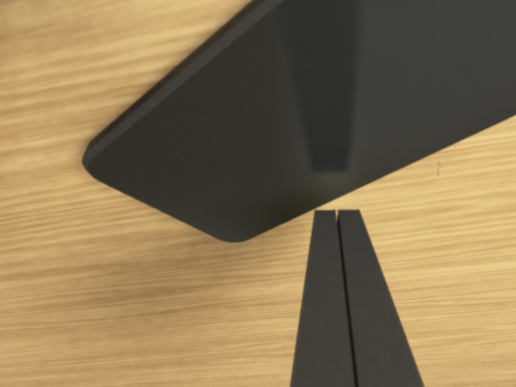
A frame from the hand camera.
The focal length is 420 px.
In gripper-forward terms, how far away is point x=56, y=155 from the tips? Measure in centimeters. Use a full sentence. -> Projected onto the approach axis, the distance from the fingertips to point x=56, y=155 comes to 1.8 centimeters.
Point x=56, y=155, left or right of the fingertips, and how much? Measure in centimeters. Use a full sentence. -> To line the gripper up with point x=56, y=155, it needs to move 9.2 centimeters left.
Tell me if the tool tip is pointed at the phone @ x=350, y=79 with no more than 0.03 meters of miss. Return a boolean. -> false
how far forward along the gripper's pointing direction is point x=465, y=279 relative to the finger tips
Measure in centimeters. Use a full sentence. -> Point x=465, y=279 lies ahead of the gripper tips, along the gripper axis, by 3.7 centimeters.
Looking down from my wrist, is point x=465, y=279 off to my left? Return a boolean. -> false
